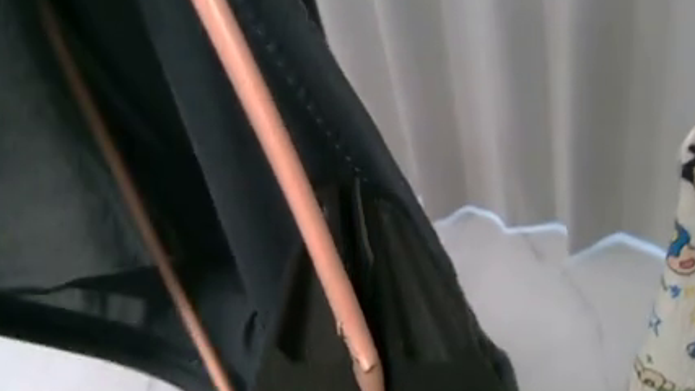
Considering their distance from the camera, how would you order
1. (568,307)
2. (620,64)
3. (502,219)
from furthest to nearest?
(502,219)
(568,307)
(620,64)

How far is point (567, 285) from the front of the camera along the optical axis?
136.0cm

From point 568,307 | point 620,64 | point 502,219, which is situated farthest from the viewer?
point 502,219

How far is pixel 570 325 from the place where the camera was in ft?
4.194

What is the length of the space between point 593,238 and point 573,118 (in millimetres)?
364

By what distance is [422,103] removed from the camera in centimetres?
143.2

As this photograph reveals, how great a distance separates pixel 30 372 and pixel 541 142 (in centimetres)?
163.4

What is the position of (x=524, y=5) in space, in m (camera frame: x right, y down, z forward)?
(0.364, -0.392, 1.124)

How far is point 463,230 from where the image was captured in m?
1.592

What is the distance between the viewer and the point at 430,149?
1.520 metres

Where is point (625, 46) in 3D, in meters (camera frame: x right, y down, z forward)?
(0.549, -0.295, 1.090)

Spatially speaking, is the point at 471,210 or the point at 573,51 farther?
the point at 471,210

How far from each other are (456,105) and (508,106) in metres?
0.154

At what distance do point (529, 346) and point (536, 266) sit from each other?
245mm

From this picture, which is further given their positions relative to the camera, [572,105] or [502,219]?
[502,219]

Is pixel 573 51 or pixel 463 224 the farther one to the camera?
pixel 463 224

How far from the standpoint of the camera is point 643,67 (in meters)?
1.101

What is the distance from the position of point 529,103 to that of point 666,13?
0.329 m

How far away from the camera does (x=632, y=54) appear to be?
1.094 m

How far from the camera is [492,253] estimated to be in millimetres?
1502

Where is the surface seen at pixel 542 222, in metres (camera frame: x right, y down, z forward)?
(0.538, 0.074, 1.503)

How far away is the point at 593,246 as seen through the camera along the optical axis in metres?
1.416

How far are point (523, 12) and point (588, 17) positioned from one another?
126mm
